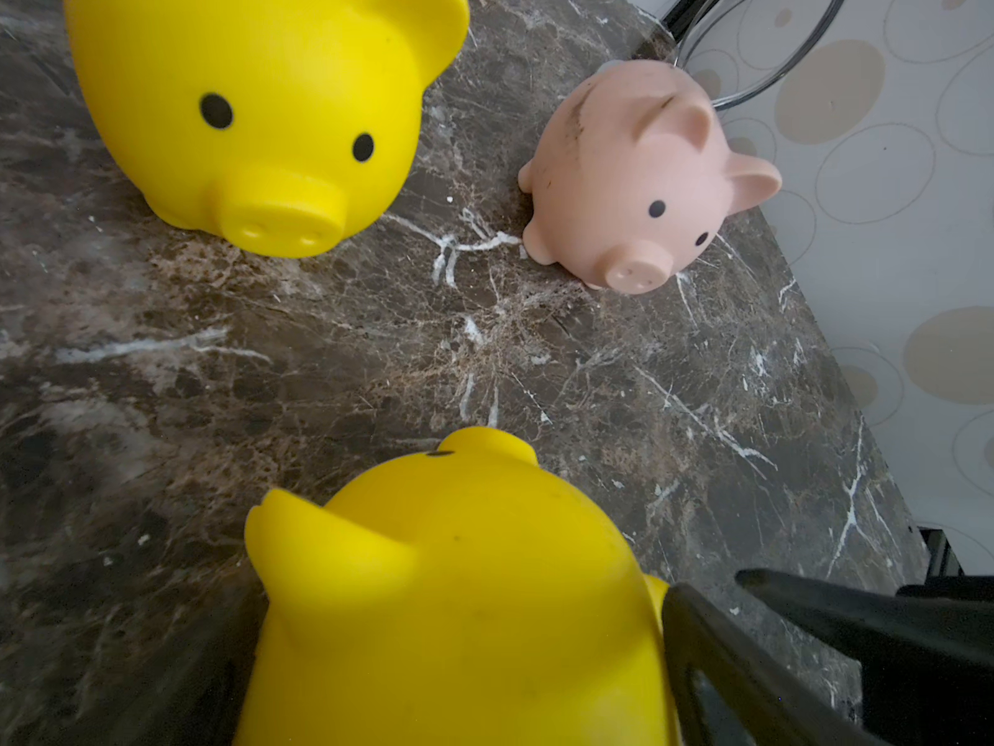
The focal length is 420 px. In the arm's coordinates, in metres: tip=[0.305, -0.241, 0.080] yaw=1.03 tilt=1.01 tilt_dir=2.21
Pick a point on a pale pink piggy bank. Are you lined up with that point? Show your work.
Pale pink piggy bank: at (633, 179)
Going straight down, the gripper lands at: (457, 608)
Error right in the picture ≈ 0.091 m
Error up in the picture ≈ 0.165 m
Picture right, in the arm's axes = (cos(yaw), sin(yaw)) = (cos(1.03), sin(1.03)) = (0.515, 0.857)
Picture up, in the arm's axes = (-sin(yaw), cos(yaw)) = (-0.857, 0.515)
Move = error right * picture right + error up * picture up = 0.091 * (0.515, 0.857) + 0.165 * (-0.857, 0.515) = (-0.095, 0.163) m
Goal = tip + move = (0.305, -0.241) + (-0.095, 0.163) = (0.210, -0.078) m
Distance to move = sqrt((-0.095)^2 + 0.163^2) = 0.189 m
Lined up (within 0.02 m)? 0.189 >= 0.02, so no
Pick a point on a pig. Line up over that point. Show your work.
Pig: at (256, 104)
Going straight down, the gripper lands at: (457, 608)
Error right in the picture ≈ -0.063 m
Error up in the picture ≈ 0.105 m
Picture right, in the arm's axes = (cos(yaw), sin(yaw)) = (cos(1.03), sin(1.03)) = (0.515, 0.857)
Picture up, in the arm's axes = (-sin(yaw), cos(yaw)) = (-0.857, 0.515)
Move = error right * picture right + error up * picture up = -0.063 * (0.515, 0.857) + 0.105 * (-0.857, 0.515) = (-0.122, 0.000) m
Goal = tip + move = (0.305, -0.241) + (-0.122, 0.000) = (0.183, -0.241) m
Distance to move = sqrt((-0.122)^2 + 0.000^2) = 0.122 m
Already lined up (within 0.02 m)? 0.122 >= 0.02, so no
